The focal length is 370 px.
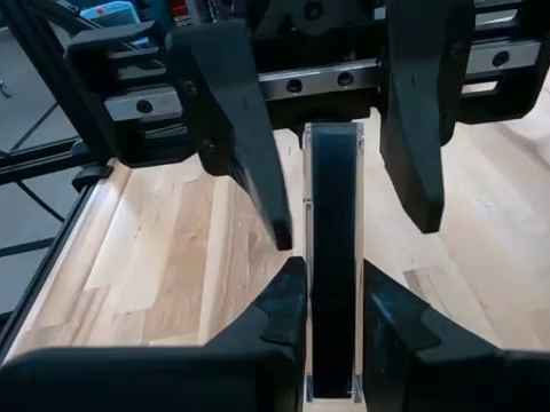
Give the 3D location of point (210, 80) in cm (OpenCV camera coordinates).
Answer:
(-2.0, -4.0, 11.8)

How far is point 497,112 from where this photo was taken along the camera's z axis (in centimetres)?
15.6

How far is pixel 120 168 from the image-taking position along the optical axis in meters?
0.565

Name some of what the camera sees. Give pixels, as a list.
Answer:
- clear-edged dark case [334, 229]

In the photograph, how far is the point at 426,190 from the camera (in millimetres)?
86

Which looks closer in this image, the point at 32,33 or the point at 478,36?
the point at 478,36

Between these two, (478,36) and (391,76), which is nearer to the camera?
(391,76)

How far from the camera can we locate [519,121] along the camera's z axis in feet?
1.385

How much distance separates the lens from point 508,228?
0.314 m

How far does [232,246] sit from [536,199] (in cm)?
29.5

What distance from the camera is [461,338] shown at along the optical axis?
60 millimetres

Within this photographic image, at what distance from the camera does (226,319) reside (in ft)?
1.032

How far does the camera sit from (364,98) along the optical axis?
5.92 inches

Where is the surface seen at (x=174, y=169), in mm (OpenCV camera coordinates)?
(-139, -50, 524)

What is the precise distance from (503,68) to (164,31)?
0.132 meters

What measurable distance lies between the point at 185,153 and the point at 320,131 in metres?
0.106

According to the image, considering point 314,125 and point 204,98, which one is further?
point 204,98

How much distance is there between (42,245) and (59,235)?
1677 millimetres
